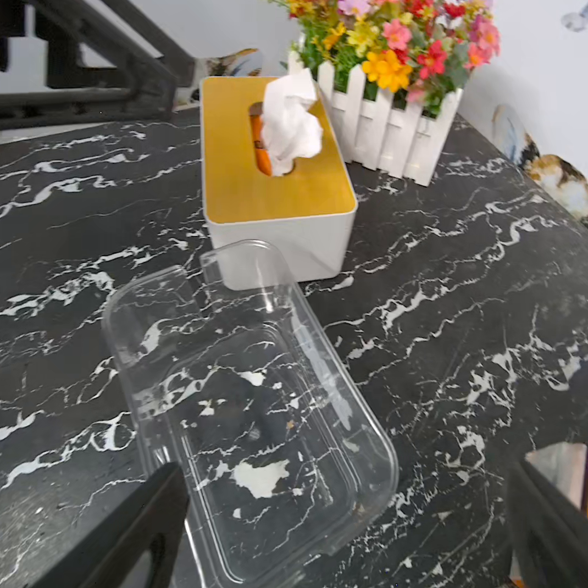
the tissue box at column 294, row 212 left/right of gripper:
Left
fingertips to the tissue box along approach axis:
9.3 in
